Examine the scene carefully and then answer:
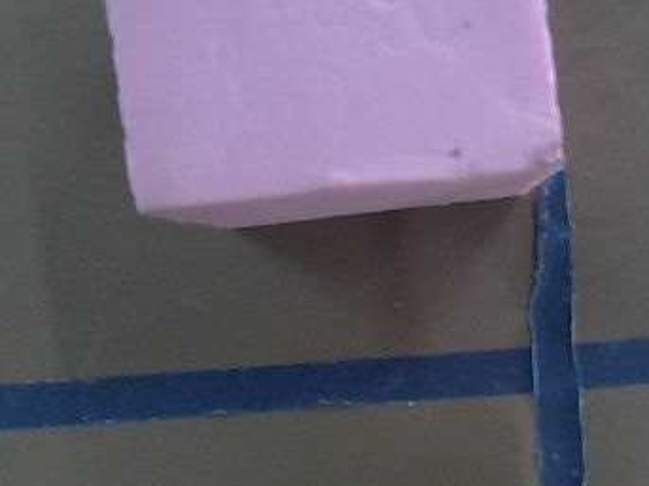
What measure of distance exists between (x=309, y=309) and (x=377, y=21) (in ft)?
0.25

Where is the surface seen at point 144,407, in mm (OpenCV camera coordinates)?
(-38, 35, 190)

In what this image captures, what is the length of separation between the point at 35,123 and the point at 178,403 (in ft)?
0.22

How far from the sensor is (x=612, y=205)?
0.18m

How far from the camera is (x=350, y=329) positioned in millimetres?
185

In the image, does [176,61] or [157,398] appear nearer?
[176,61]

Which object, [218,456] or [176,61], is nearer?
[176,61]

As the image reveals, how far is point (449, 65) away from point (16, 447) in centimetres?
12.7

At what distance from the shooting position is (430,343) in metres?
0.18

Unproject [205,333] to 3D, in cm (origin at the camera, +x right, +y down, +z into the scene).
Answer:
(-2.5, 1.9, 18.9)

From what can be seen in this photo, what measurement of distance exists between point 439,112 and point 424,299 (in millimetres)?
65

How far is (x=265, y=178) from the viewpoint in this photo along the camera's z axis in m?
0.13

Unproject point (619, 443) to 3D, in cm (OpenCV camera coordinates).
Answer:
(6.2, 4.2, 17.8)

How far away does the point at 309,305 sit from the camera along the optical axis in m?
0.19

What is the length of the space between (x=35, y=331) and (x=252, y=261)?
48mm

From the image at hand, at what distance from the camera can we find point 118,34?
0.434 ft

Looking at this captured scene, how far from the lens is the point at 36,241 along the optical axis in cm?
19.3

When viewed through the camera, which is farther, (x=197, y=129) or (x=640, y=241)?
(x=640, y=241)

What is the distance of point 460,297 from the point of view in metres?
0.18

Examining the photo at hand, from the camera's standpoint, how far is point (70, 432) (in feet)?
0.63

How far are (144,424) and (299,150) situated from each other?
0.09 meters
